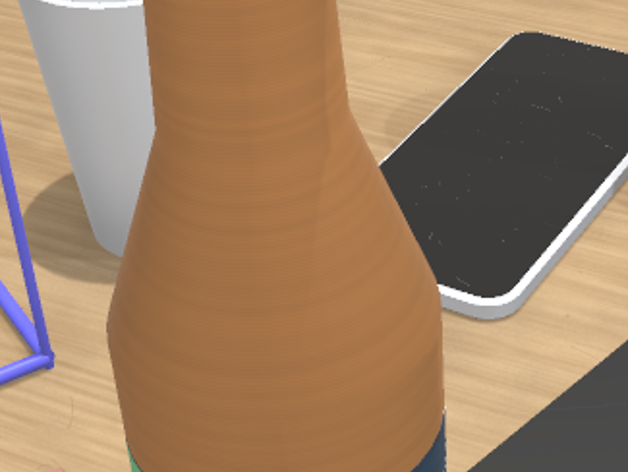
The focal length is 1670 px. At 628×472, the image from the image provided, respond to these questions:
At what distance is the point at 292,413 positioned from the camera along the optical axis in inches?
10.78

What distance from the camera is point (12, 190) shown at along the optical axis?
0.47 m

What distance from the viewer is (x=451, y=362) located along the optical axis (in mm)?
494

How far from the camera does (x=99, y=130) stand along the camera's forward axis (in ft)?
1.68
